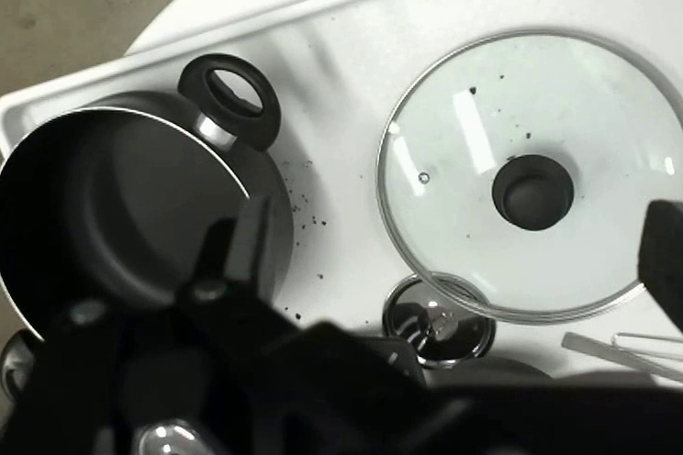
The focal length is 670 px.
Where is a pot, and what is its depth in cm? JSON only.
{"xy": [145, 164], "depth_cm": 63.0}
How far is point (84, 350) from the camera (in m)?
0.099
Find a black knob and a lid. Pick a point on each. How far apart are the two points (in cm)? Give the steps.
Black knob: at (532, 192), depth ≈ 49.6 cm
Lid: at (431, 322), depth ≈ 60.6 cm
Offset across the image ≈ 13.8 cm
Depth offset = 60.6 - 49.6 = 11.0 cm
Distance = sqrt(offset across the image^2 + depth offset^2) = sqrt(13.8^2 + 11.0^2) = 17.6 cm
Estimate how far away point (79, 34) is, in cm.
142.0
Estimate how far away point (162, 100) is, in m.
0.528
